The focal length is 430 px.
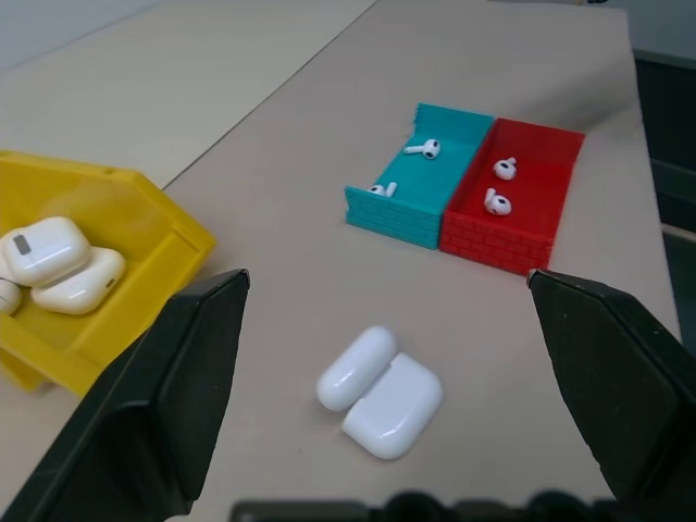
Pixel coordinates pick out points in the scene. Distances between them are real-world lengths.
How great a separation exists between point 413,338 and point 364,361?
5.0cm

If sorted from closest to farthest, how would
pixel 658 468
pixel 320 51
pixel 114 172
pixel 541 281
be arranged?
1. pixel 658 468
2. pixel 541 281
3. pixel 114 172
4. pixel 320 51

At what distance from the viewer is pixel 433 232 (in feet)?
0.951

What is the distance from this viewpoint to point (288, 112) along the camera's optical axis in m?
0.452

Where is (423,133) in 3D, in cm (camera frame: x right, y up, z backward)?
(7.2, 12.3, -40.3)

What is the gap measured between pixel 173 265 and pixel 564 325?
0.717 ft

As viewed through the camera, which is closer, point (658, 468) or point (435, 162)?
point (658, 468)

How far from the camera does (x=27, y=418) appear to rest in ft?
0.738

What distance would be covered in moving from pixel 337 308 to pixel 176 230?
0.352 feet

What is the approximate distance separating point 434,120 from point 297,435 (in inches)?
11.85

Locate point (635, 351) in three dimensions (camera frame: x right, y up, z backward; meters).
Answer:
(0.046, -0.014, -0.068)

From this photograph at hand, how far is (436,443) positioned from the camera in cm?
20.6

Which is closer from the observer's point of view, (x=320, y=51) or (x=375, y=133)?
(x=375, y=133)

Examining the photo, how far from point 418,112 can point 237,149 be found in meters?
0.172

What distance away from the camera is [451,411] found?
0.711ft

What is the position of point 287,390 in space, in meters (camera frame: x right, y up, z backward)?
(-0.032, -0.069, -0.229)

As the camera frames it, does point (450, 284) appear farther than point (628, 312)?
Yes

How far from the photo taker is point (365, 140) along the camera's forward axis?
40.4 centimetres

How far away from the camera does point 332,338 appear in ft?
0.823

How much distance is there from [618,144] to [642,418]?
0.397 m

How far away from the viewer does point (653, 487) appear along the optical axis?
62mm

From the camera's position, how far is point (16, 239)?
270mm

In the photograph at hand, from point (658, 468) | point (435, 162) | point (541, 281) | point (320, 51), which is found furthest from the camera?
point (320, 51)
